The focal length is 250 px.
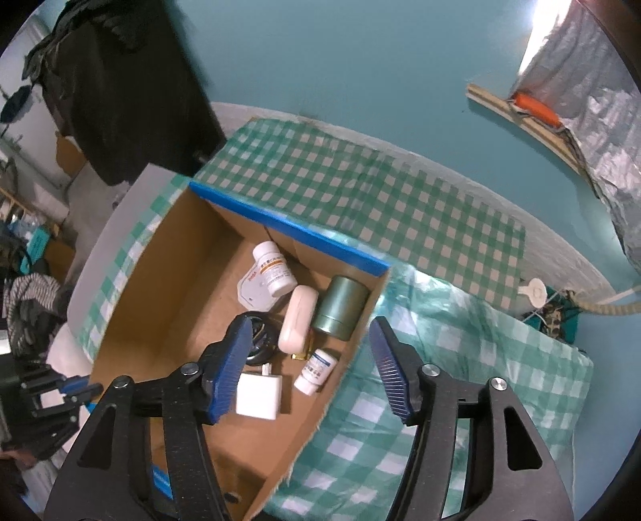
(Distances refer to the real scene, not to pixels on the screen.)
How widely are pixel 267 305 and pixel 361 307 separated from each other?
10.6cm

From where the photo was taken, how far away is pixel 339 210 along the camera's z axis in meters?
0.703

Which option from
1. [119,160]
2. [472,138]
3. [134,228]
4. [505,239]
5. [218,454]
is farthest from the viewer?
[119,160]

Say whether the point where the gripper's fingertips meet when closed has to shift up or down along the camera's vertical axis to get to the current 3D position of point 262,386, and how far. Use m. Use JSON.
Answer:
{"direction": "down", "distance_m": 0.100}

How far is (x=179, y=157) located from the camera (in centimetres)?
96.3

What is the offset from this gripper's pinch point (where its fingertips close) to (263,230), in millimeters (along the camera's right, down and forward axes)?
(-50, -67, 126)

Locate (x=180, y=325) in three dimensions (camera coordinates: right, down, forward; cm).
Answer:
(-17.7, 9.0, 29.7)

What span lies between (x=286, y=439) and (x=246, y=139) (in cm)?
94.6

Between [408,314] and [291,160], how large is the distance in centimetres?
69.8

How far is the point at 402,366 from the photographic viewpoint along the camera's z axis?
0.076 m

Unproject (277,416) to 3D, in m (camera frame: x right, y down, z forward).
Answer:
(-0.036, 0.171, 0.230)

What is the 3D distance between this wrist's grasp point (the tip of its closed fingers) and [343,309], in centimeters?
12.2

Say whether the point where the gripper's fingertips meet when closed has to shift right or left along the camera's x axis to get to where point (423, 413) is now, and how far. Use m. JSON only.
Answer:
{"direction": "right", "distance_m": 0.033}

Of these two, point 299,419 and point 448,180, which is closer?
point 299,419

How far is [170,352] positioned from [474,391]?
1.133 feet

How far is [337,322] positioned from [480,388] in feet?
0.602

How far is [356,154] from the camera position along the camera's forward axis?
30.01 inches

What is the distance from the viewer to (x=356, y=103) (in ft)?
2.114

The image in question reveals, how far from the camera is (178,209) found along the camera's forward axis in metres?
0.238

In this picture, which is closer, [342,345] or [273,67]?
[342,345]

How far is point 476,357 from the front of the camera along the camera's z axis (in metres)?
0.245

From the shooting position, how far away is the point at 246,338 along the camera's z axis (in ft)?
0.340

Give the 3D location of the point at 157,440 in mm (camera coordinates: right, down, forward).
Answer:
(-202, 239, 212)

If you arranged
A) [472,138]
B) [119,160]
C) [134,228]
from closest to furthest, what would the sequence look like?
1. [134,228]
2. [472,138]
3. [119,160]

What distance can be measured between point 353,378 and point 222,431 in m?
0.180

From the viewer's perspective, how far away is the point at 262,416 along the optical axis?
0.225m

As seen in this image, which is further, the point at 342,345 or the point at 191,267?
the point at 191,267
